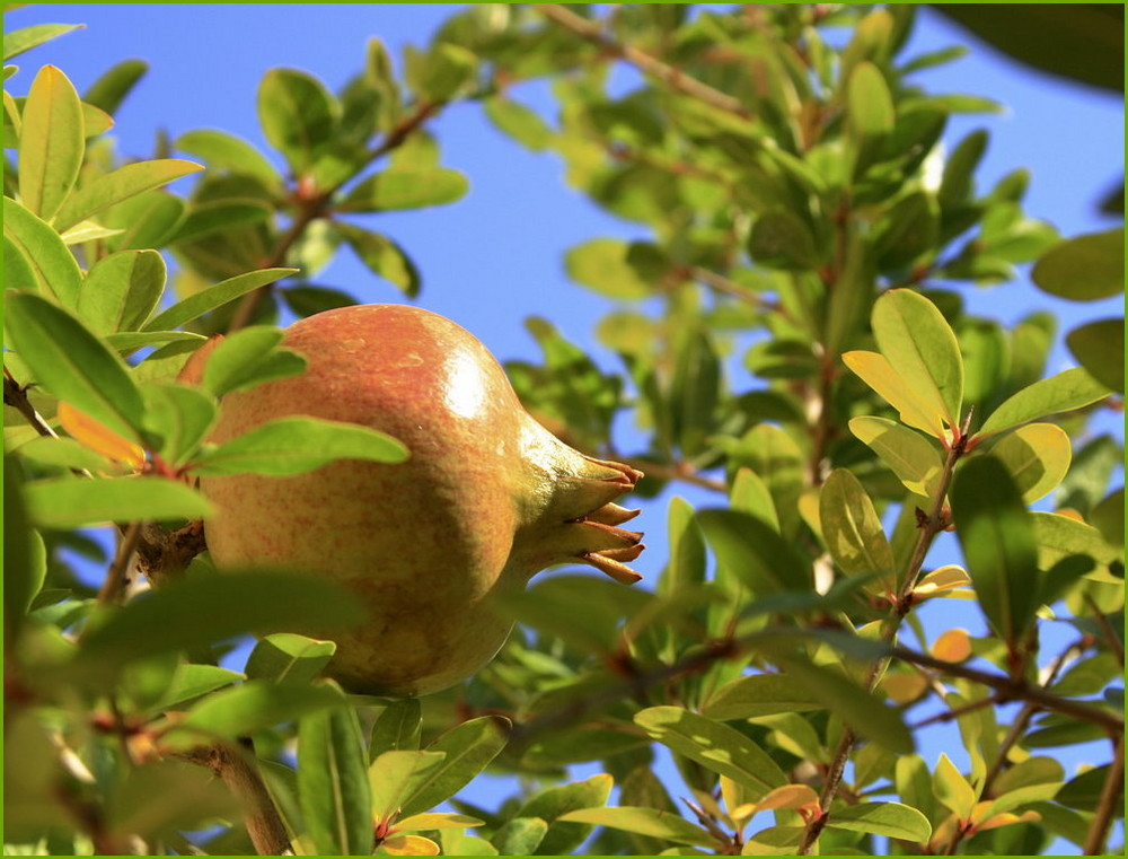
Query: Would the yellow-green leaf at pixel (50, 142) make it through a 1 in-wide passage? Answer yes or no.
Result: yes
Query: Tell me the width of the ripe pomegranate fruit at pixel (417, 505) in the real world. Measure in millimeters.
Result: Roughly 89 mm.
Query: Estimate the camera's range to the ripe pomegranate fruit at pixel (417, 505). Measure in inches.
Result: It's roughly 14.4 in from the lens.
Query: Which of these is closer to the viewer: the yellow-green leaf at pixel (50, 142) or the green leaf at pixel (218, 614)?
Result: It looks like the green leaf is nearer.
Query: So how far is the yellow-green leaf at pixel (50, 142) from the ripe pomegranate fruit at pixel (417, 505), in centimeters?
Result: It comes to 12.3 cm.
